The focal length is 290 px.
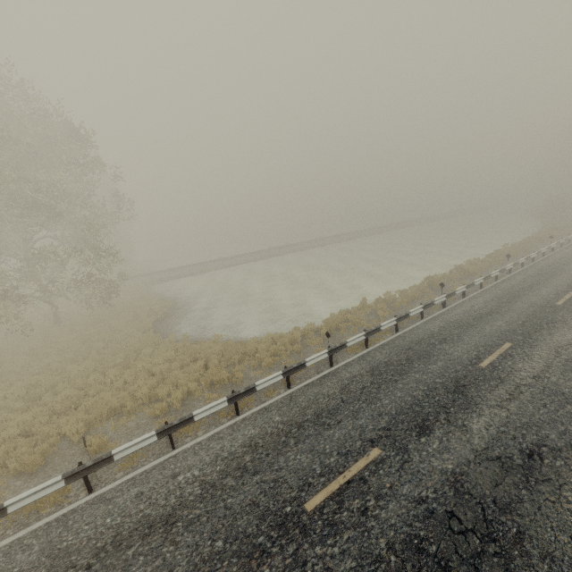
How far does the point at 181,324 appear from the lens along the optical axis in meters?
19.3

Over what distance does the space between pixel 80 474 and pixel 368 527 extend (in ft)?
21.5

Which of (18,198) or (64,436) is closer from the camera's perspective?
(64,436)

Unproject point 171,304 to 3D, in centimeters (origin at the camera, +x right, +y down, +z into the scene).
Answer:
(-965, 154, 2403)

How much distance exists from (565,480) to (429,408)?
2.80m

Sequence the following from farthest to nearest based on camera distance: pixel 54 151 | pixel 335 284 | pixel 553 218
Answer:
pixel 553 218
pixel 335 284
pixel 54 151

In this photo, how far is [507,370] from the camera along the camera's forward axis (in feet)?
30.0

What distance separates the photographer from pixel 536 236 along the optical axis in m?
29.4

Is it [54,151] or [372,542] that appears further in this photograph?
[54,151]

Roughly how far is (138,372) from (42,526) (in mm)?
6939

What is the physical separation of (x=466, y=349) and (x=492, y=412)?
3.52 m

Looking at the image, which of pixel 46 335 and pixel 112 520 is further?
pixel 46 335

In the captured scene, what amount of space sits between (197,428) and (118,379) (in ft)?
18.7

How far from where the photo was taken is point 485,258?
74.4 feet

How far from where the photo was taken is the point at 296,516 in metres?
5.66

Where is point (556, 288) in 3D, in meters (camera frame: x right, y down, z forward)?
(14.41, 0.12, 15.24)

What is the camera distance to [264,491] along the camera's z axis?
6273 millimetres

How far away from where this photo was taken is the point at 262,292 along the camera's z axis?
2531 cm

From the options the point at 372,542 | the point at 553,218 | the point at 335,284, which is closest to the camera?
the point at 372,542

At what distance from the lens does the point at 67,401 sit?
35.3 ft
